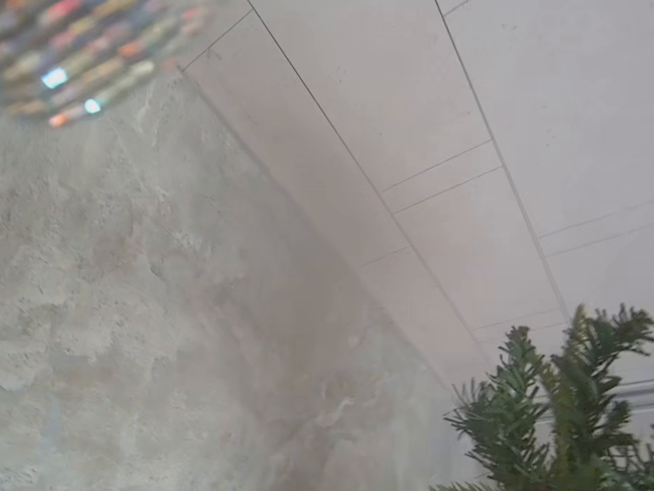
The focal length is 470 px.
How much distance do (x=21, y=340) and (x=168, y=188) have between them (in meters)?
0.158

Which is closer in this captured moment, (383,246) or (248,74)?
(248,74)

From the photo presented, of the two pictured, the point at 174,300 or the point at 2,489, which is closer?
the point at 2,489

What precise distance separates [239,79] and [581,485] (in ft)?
1.339

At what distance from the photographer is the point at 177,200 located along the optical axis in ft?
1.118

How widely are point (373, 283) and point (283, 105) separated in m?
0.241

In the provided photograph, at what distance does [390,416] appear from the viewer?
537 millimetres

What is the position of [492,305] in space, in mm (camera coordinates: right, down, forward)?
(220, 82, 701)

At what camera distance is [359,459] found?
448 millimetres

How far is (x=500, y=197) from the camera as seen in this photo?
0.573 metres

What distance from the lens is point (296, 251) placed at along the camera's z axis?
0.469 m

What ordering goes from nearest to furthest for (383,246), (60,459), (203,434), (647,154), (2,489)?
(2,489) < (60,459) < (203,434) < (647,154) < (383,246)

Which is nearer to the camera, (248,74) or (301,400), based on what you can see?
(301,400)

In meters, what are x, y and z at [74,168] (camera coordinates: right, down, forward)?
(-0.156, -0.045, 0.267)

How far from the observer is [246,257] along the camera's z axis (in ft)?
1.300

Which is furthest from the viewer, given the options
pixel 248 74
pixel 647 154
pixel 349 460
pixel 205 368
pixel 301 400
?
pixel 647 154

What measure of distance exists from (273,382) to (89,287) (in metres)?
0.174

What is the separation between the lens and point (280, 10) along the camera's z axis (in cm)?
43.1

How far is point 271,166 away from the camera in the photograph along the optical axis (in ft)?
1.757

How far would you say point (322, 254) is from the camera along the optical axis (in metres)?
0.520

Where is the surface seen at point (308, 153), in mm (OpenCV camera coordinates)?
(-25, -93, 529)

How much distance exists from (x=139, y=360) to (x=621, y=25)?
0.456 m

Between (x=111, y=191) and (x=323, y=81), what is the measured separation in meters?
0.257
